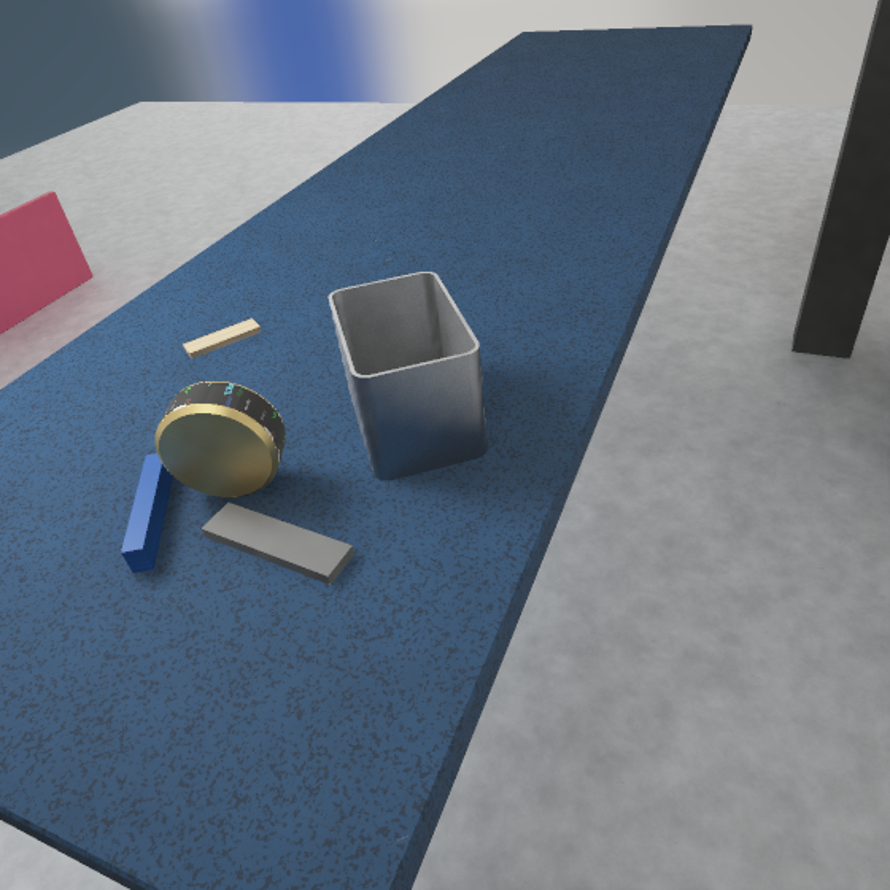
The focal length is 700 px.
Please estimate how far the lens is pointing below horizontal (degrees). 39
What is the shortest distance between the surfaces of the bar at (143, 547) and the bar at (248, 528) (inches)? 1.3
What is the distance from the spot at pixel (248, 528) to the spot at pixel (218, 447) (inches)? 2.3
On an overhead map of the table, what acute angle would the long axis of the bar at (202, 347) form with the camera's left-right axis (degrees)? 34
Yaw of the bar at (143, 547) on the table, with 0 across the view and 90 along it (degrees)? 80
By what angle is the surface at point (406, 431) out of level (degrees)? 90
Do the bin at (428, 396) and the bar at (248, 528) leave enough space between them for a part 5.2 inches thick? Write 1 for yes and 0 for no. 0
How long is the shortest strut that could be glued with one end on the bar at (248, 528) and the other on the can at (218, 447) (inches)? 0.4
